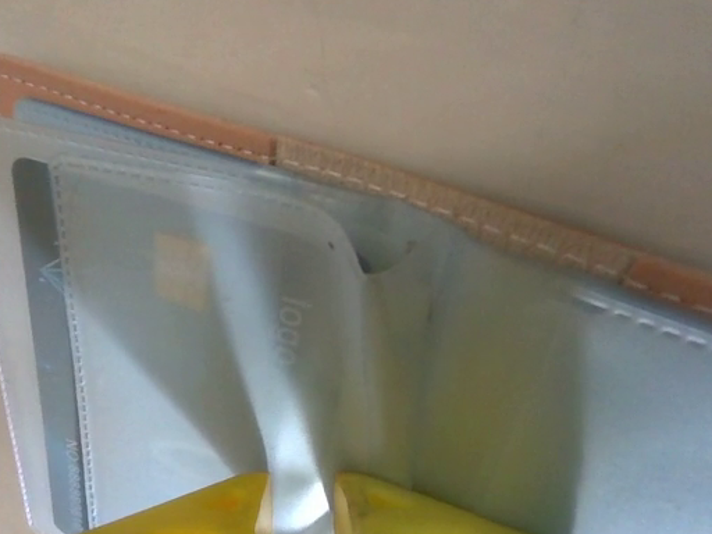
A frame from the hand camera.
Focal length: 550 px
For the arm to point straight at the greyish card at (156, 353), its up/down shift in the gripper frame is 25 millimetres up.
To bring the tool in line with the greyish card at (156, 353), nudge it left.
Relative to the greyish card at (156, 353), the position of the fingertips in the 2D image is lower.
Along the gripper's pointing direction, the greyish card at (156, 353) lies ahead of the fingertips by 7 millimetres.
